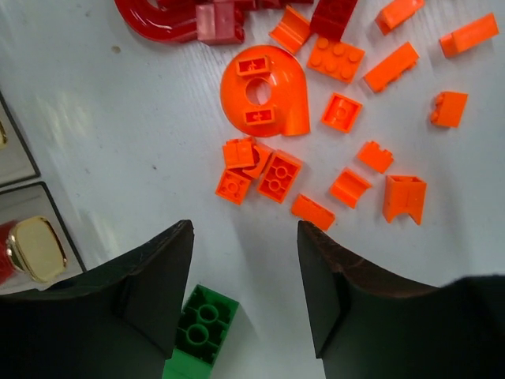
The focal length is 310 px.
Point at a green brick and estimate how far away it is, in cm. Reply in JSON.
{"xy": [201, 332], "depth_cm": 18.4}
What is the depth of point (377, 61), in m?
0.15
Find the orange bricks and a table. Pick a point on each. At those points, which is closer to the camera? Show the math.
Orange bricks: pixel (276, 176), depth ≈ 16.7 cm
Table: pixel (119, 134), depth ≈ 19.0 cm
Depths: 16.7 < 19.0
Answer: orange bricks
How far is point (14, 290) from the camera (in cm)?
24.4
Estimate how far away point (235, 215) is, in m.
0.19
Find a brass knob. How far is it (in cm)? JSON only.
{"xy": [35, 249], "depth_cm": 17.8}
